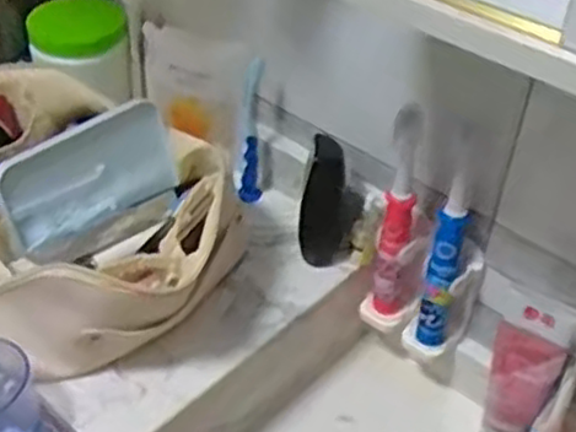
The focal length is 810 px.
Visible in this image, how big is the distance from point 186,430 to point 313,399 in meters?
0.138

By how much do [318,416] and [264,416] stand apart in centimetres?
4.4

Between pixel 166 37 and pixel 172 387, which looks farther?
pixel 166 37

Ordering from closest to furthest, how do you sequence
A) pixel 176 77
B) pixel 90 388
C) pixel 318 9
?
pixel 90 388 < pixel 318 9 < pixel 176 77

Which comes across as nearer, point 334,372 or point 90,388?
point 90,388

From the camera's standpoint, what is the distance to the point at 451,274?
609 mm

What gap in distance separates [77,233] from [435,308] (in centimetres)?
28.4

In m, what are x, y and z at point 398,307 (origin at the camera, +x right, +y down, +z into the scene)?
(0.091, 0.076, 0.671)

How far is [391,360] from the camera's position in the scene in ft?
2.312

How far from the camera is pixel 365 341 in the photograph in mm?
716

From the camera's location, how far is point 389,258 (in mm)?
638

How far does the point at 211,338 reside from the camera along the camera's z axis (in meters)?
0.609

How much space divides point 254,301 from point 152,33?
0.807ft

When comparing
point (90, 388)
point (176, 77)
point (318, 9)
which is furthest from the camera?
point (176, 77)

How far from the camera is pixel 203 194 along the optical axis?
58.4cm

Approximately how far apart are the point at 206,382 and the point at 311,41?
0.274m

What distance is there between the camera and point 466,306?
650 millimetres

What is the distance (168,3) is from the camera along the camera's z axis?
2.227 ft

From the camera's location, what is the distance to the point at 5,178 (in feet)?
1.881

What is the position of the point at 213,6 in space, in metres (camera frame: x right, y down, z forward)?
(-0.063, -0.174, 0.671)

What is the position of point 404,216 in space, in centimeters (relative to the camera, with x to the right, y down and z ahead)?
(8.7, 0.1, 60.8)

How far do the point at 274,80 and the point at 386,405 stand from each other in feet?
0.940
